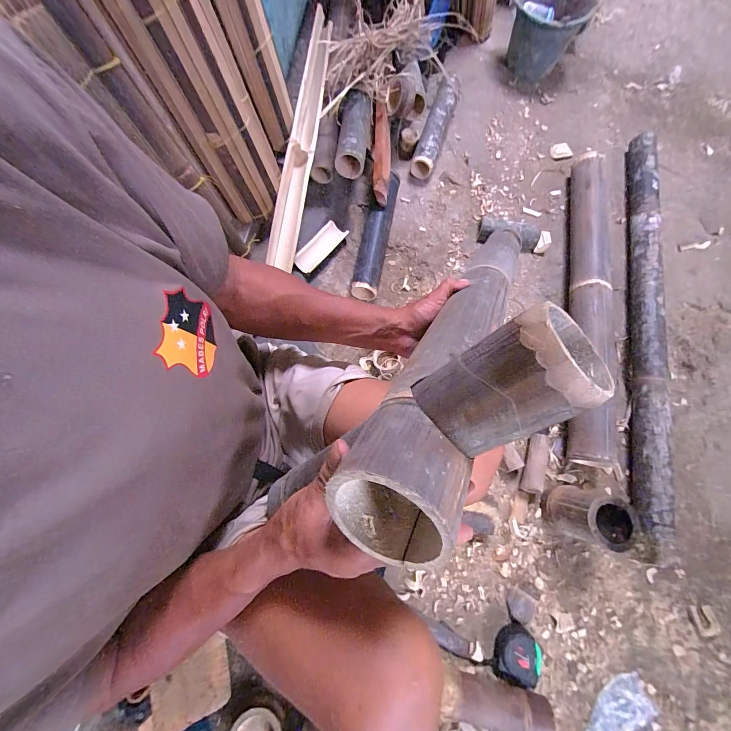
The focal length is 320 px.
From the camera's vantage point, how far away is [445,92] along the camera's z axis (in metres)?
1.012

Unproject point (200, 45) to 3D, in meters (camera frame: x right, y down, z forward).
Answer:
(-0.282, -0.546, 0.550)

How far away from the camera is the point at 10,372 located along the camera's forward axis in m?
0.136

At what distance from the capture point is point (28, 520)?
0.498 feet

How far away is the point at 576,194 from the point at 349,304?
2.901 ft

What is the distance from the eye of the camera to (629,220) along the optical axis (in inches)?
35.77

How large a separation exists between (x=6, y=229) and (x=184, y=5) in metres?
0.640

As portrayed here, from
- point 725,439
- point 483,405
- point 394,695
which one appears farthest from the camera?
point 725,439

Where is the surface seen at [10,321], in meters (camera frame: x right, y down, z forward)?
(-0.149, -0.019, 0.136)

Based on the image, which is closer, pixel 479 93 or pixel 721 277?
pixel 721 277

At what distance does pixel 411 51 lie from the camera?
967 mm

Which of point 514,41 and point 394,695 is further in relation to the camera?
point 514,41

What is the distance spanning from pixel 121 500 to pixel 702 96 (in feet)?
6.111

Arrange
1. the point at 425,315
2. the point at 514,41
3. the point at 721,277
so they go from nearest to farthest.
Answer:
the point at 425,315, the point at 721,277, the point at 514,41

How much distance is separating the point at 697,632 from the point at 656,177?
3.630 feet

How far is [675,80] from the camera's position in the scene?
1116 millimetres

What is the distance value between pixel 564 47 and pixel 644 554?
150.4cm

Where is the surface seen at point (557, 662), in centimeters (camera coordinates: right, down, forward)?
(38.0, 58.7, 63.7)

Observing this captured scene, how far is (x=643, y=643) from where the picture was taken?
654 millimetres

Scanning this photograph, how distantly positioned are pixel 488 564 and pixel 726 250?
111.1 cm

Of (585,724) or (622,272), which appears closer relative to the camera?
(585,724)

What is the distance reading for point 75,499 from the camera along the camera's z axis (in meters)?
0.170

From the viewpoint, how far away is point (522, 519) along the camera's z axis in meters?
0.697
